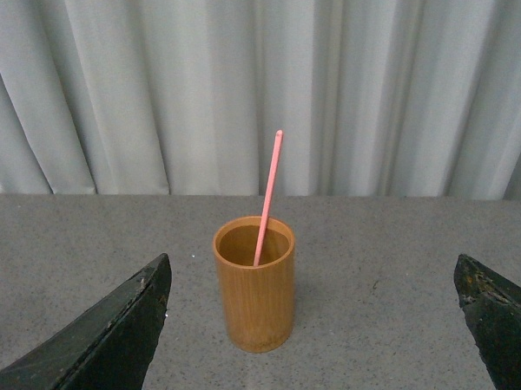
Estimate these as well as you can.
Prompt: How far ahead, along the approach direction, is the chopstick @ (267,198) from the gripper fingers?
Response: 23.7 cm.

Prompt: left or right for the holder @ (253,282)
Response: Left.

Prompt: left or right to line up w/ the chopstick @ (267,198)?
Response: Left.

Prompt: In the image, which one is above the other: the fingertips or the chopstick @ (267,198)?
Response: The chopstick @ (267,198).

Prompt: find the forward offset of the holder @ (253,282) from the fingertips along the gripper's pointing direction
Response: 15.8 cm.

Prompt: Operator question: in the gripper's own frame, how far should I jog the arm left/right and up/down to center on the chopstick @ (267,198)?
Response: 2.0 cm to the left and 12.6 cm down.

